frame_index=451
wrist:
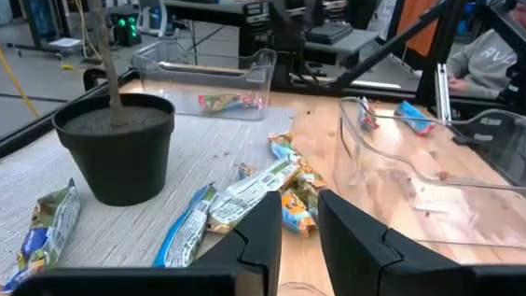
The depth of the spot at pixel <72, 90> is 287.9 cm.
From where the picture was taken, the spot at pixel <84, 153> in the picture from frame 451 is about 29.3 cm away.
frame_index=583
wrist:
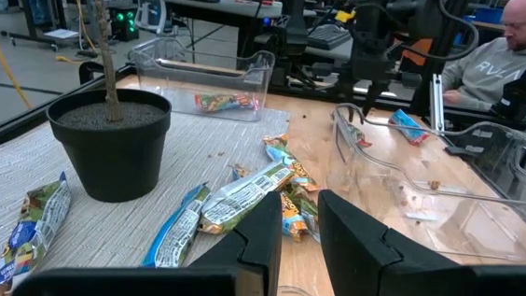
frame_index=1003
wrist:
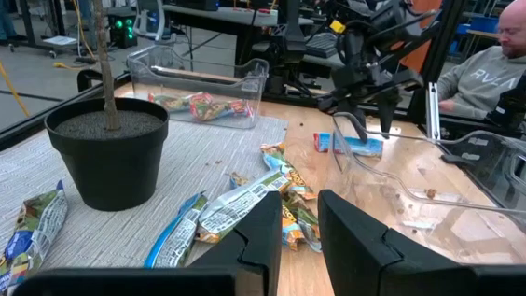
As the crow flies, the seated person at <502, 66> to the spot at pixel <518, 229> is 91.3 cm.
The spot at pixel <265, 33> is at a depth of 105.9 cm.
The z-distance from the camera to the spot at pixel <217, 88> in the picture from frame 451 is 54.8 cm.
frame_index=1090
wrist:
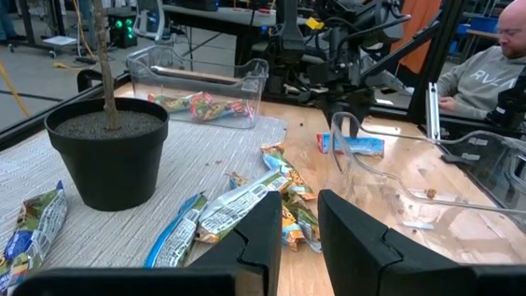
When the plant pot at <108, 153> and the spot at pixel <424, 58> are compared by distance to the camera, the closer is the plant pot at <108, 153>.
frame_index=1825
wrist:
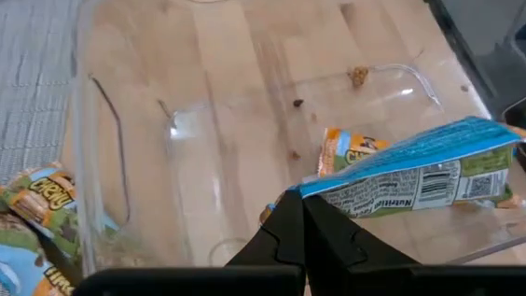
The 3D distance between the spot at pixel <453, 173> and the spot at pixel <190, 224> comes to 15.9 cm.
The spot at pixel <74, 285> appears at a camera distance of 16.6 cm.
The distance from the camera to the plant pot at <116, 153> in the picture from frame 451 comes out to 29.6 cm.
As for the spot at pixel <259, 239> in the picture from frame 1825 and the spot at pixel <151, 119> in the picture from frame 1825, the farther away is the spot at pixel <151, 119> in the picture from frame 1825.
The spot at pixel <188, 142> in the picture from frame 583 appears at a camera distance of 48.2 cm.
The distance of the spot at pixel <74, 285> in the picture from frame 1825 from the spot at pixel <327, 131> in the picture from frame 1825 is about 18.9 cm.
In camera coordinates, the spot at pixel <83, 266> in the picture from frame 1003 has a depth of 27.3 cm.
